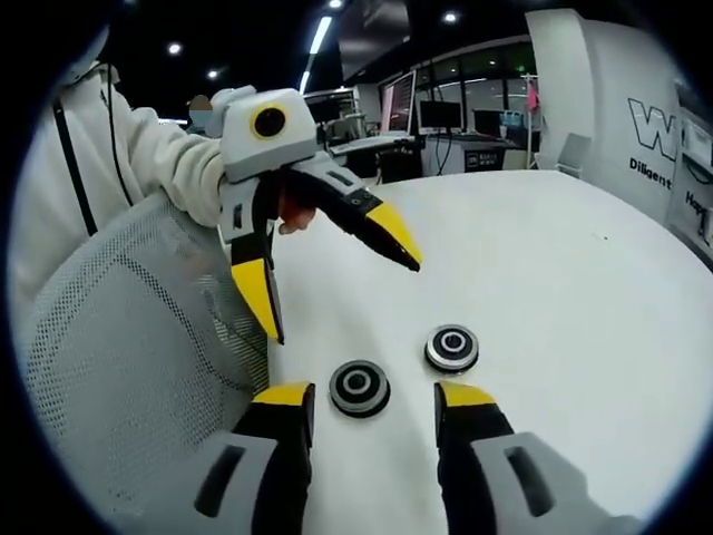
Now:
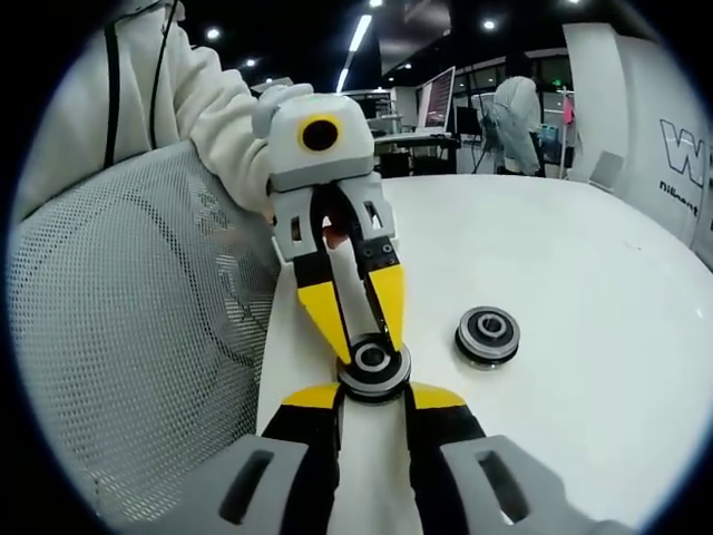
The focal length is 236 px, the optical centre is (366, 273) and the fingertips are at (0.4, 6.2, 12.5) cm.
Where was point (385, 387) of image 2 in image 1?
[369, 404]
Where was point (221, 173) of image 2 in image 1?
[187, 205]
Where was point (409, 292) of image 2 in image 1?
[379, 313]
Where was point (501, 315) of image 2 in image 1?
[461, 331]
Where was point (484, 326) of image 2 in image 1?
[446, 343]
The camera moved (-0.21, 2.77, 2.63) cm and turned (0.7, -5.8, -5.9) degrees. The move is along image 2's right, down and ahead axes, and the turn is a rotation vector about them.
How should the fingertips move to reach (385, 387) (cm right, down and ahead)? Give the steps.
Same point in image 1: (369, 404)
Lens distortion: too large to triangulate
Depth by eye ≈ 11.2 cm
Right of the camera ≈ 1.0 cm
Down from the camera ≈ 5.9 cm
Offset = (right, down, depth) - fingertips = (1.0, 5.9, 11.2) - (0.4, 6.2, 12.5) = (0.6, -0.3, -1.3) cm
Between the fingers? yes
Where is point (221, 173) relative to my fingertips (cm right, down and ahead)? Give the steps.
Same point in image 1: (187, 205)
Lens distortion: too large to triangulate
Depth by eye ≈ 21.7 cm
Right of the camera ≈ -16.8 cm
Down from the camera ≈ -11.6 cm
Offset = (right, down, depth) - fingertips = (-16.8, -11.6, 21.7) - (0.4, 6.2, 12.5) = (-17.2, -17.8, 9.2) cm
Between the fingers? no
